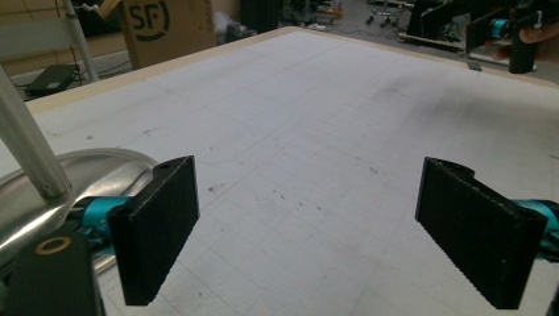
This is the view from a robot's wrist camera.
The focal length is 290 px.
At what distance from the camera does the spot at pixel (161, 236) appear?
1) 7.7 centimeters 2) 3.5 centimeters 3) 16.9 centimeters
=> 1) 7.7 centimeters
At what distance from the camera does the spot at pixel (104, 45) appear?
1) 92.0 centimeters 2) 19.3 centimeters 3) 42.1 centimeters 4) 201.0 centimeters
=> 4) 201.0 centimeters
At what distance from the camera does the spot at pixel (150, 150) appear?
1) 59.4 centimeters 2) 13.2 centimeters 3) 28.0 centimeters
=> 3) 28.0 centimeters
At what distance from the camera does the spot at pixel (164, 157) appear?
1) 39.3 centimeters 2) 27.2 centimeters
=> 2) 27.2 centimeters
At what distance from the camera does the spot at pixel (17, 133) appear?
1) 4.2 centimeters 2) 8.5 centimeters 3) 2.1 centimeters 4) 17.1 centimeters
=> 4) 17.1 centimeters
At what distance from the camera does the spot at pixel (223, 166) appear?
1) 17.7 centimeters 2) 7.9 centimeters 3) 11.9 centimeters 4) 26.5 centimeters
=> 4) 26.5 centimeters
